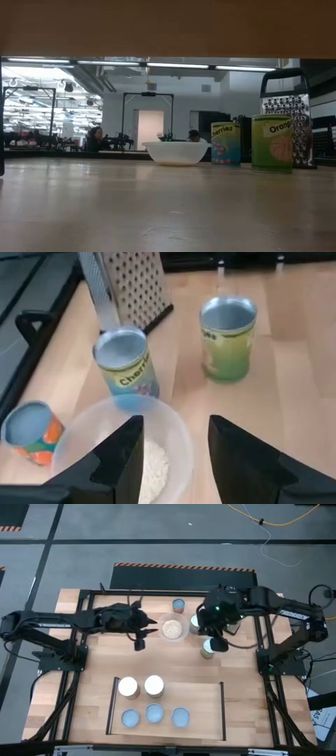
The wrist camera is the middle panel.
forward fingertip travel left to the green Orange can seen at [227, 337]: 230mm.
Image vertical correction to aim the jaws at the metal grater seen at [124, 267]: Up.
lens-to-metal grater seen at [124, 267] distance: 403mm.
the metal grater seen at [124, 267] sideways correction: 46mm to the left.
